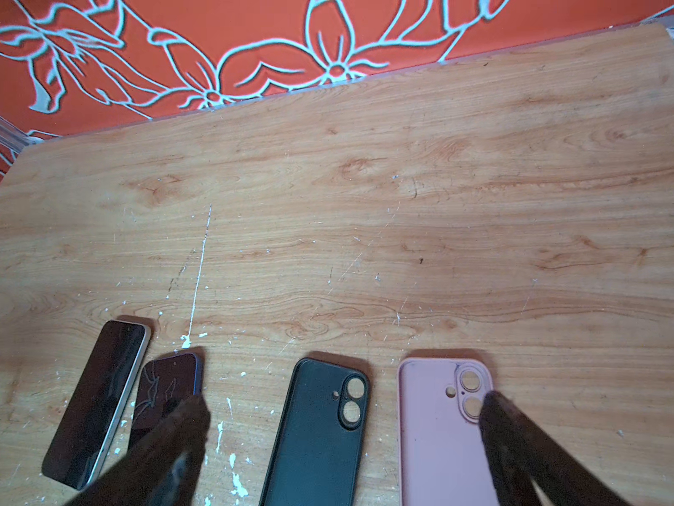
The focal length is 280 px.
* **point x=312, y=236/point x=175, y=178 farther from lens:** point x=175, y=178
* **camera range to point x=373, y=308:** 279 millimeters
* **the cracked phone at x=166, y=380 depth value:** 302 millimeters
